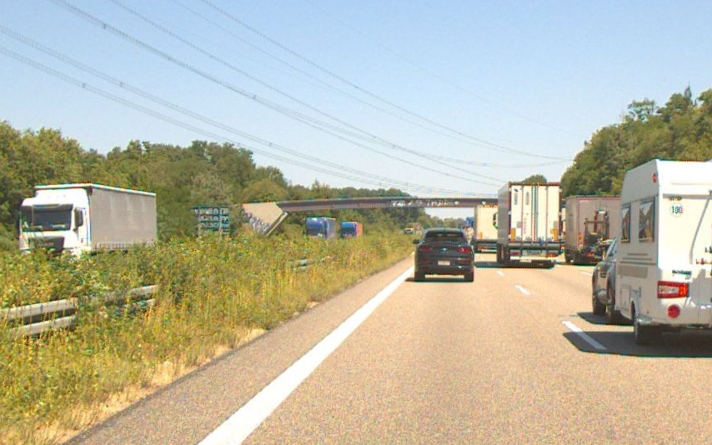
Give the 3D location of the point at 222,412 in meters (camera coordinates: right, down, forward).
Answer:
(-1.15, 1.57, 11.82)

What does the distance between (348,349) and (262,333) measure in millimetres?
3115

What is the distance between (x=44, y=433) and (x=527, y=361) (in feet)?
25.5

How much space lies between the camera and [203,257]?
23.4m

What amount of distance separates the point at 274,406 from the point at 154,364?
10.8ft

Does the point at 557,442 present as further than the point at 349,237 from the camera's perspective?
No

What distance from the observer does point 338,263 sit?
42.4 m

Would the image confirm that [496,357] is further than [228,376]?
Yes

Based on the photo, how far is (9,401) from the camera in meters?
9.88

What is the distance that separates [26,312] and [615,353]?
8229mm

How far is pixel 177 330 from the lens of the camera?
16.3 m

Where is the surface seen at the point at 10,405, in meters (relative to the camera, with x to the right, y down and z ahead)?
(-2.45, 1.24, 9.85)

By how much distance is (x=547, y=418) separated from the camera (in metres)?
11.2

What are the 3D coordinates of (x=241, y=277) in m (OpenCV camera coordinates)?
(-1.94, 0.89, 23.28)

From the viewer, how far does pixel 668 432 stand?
10425 mm

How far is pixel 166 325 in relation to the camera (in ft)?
55.7

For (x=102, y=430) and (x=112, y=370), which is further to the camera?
(x=112, y=370)

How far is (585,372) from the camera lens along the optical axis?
15205mm

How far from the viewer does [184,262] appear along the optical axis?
21.5 m

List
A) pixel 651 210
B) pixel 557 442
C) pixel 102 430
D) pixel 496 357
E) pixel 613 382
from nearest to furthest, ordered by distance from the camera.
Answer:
pixel 557 442 → pixel 102 430 → pixel 613 382 → pixel 496 357 → pixel 651 210

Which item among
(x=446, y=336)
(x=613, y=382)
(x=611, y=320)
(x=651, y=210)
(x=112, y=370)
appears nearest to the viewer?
(x=112, y=370)

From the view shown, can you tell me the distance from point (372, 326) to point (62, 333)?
869 centimetres

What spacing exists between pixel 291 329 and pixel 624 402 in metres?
9.85
